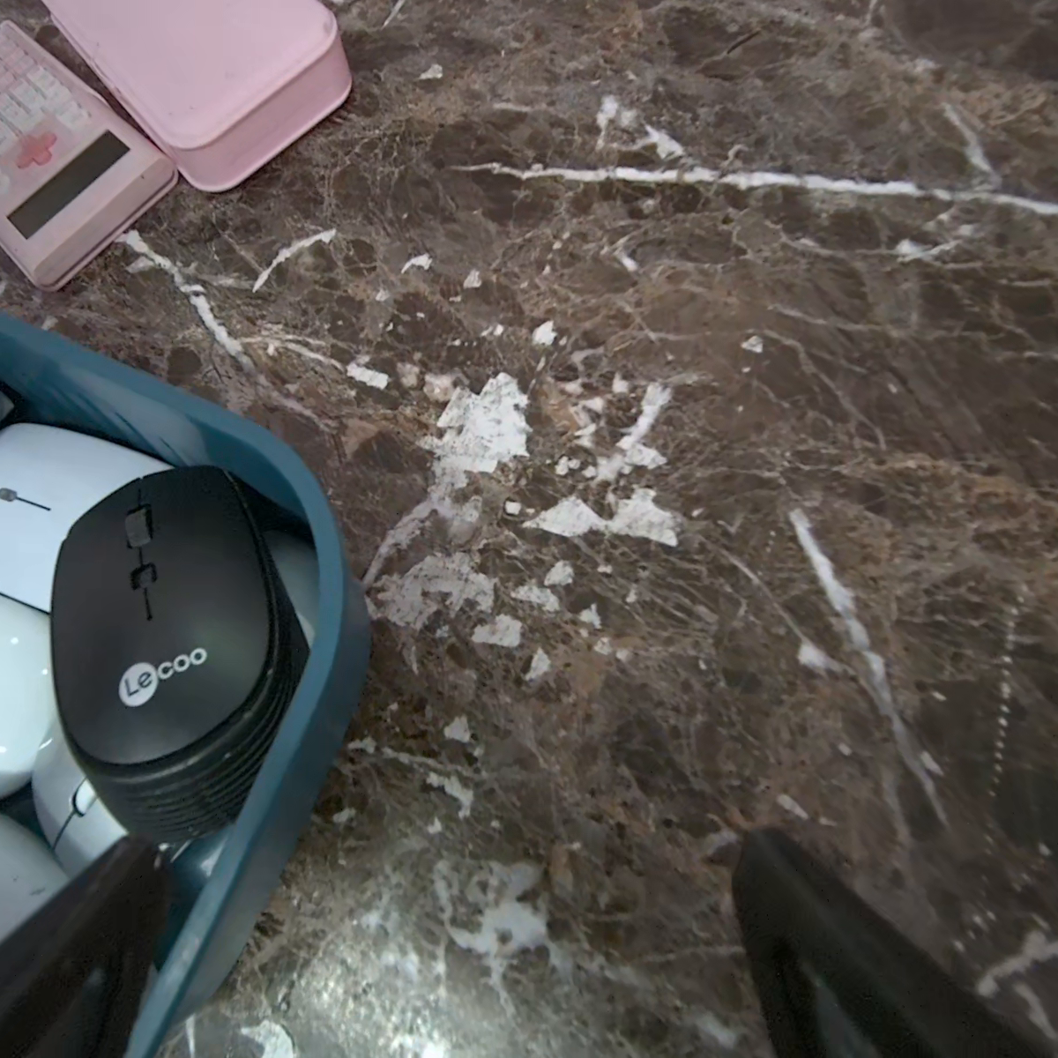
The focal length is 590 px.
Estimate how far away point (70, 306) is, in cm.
26.4
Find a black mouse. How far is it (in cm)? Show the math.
Pixel: (175, 633)
Edges: (138, 480), (216, 829)
Apparent size = sqrt((216 - 138)^2 + (829 - 480)^2) = 358 px
Real size ≈ 9.1 cm
Depth = focal length * real size / apparent size = 590 * 9.1 / 358 = 15.0 cm
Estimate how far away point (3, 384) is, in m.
0.22
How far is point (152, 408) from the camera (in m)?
0.16
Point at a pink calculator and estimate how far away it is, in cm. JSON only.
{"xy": [40, 160], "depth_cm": 27.4}
